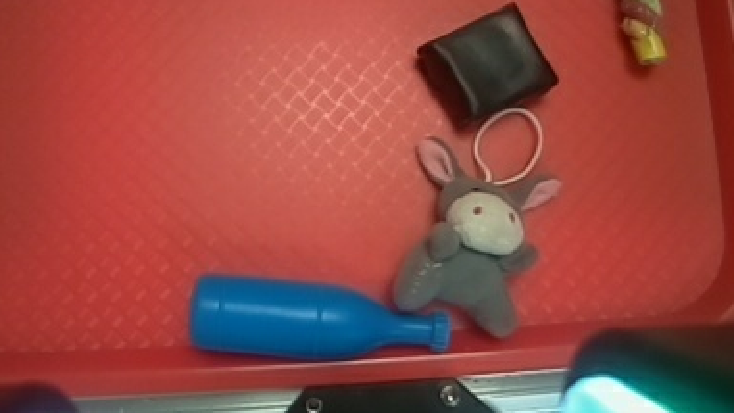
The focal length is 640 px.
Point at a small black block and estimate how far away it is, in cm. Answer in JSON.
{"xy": [485, 60], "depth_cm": 28.2}
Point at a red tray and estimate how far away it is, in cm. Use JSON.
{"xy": [135, 41], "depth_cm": 30.1}
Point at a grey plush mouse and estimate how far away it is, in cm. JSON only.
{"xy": [473, 246], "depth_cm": 26.5}
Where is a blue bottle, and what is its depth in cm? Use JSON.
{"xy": [298, 319], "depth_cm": 26.9}
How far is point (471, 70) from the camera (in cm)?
28.1
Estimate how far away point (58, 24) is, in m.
0.301
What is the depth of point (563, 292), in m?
0.295
